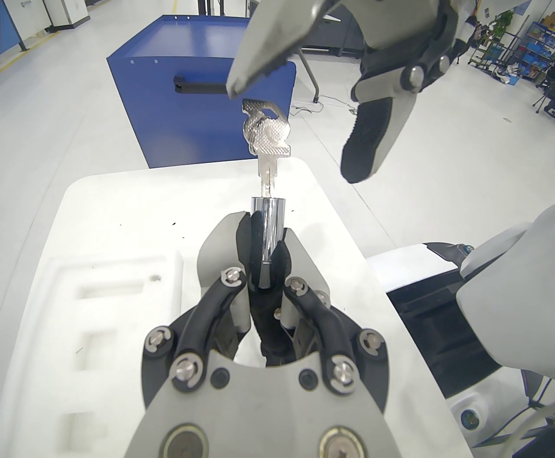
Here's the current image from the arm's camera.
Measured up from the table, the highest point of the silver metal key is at 0.290 m.
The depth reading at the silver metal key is 0.115 m.
